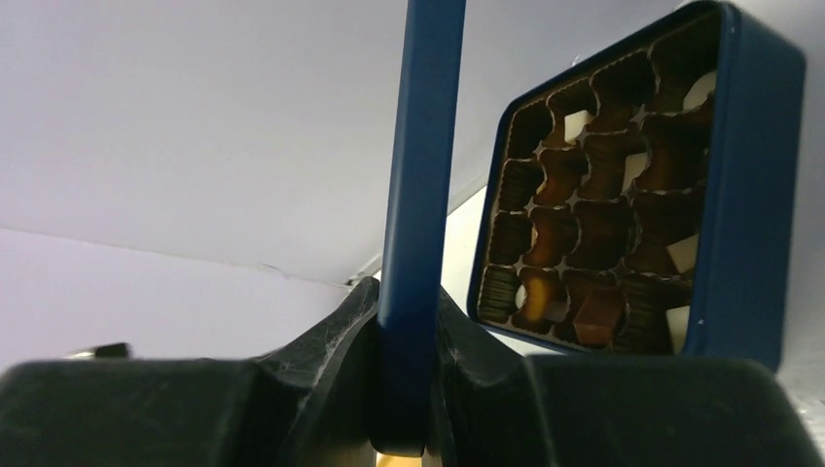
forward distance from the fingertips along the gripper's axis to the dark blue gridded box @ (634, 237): 64 mm
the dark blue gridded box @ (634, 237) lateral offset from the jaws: 127 mm to the right
